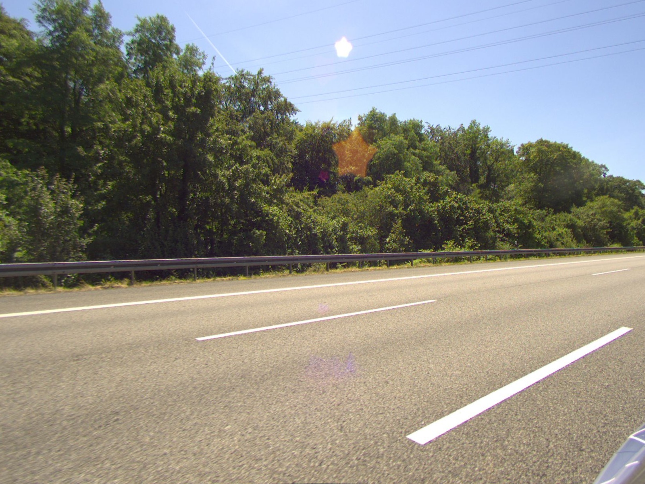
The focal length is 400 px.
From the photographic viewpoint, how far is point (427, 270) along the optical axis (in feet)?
56.8

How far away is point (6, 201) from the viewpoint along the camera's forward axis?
13962mm

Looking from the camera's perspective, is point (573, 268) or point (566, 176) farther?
point (566, 176)

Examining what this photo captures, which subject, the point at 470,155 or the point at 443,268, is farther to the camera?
the point at 470,155

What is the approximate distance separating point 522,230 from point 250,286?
30.6 metres

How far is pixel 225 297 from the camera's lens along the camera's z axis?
375 inches

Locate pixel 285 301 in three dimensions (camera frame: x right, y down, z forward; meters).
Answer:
(-0.84, 1.28, 9.05)

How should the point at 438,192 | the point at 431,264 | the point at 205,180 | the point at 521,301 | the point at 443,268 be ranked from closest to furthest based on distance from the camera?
the point at 521,301 < the point at 205,180 < the point at 443,268 < the point at 431,264 < the point at 438,192

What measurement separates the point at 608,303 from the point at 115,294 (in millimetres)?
11512

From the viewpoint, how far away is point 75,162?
2681 centimetres

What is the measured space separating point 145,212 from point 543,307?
1537cm

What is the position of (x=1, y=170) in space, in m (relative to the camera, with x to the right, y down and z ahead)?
(-23.32, -5.04, 28.95)

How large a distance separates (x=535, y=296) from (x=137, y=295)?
9.78m

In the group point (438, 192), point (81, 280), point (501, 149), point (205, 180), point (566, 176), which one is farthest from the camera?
point (566, 176)

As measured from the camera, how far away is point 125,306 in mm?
8180

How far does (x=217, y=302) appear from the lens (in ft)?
28.5

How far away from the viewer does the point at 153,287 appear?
11.1 m

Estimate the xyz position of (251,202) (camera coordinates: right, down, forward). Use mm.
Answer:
(-3430, -1838, 19413)

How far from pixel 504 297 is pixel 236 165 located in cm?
1244

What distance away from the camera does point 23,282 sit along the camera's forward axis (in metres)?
12.3

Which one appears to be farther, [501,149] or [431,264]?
[501,149]

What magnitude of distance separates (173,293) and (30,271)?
12.9ft

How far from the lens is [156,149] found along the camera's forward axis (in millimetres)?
16343
